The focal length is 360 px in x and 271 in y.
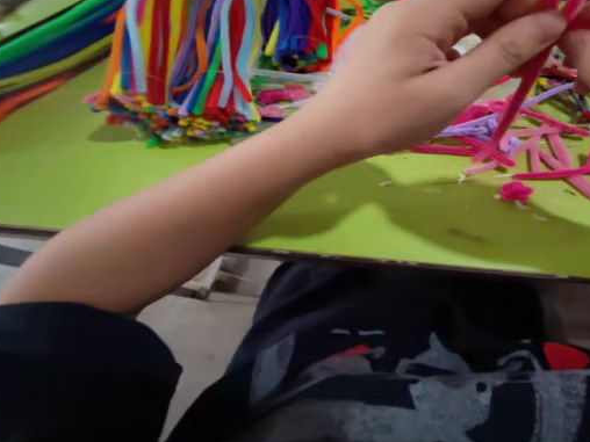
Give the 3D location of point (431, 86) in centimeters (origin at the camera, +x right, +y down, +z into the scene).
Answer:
(5.0, -6.8, 12.4)

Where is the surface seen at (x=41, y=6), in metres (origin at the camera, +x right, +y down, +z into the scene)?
(-0.287, -0.336, 0.491)

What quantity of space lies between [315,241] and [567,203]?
0.20m

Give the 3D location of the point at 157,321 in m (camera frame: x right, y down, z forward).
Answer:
(-0.308, 0.310, 1.044)

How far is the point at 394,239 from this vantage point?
250 millimetres

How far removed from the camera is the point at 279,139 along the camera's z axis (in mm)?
170

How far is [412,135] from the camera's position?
143mm

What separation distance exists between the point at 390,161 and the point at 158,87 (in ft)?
0.65

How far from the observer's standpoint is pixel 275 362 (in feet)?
1.05

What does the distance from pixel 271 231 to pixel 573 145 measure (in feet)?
0.88

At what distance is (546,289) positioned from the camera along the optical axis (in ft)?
1.49

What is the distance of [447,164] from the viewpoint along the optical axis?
0.900 feet

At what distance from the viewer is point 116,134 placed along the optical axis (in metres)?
0.36

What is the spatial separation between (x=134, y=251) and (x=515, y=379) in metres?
0.22

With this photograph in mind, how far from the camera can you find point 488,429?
17.8 centimetres

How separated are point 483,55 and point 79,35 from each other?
410 mm

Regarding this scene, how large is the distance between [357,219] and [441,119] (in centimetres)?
14.1

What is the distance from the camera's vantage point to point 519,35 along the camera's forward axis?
112mm
